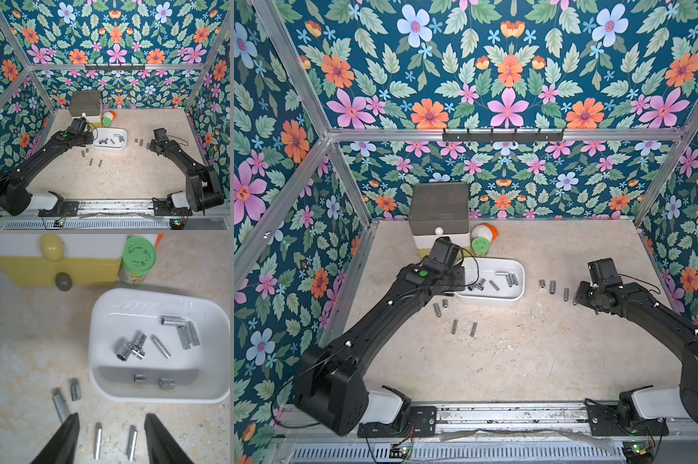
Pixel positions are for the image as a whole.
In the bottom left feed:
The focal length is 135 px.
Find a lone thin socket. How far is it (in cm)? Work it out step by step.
Pixel: (161, 346)
Edge pixels: (152, 335), (169, 357)
Size in pixels = sqrt((169 - 152)**2 + (357 - 335)**2) = 28 px
Actual size ~ 5.4 cm
Depth = focal length * actual size / size in pixels = 135 * 5.4 / 28 = 26.0 cm
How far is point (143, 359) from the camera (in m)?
0.271
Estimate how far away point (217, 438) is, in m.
0.273
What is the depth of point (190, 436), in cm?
26.6
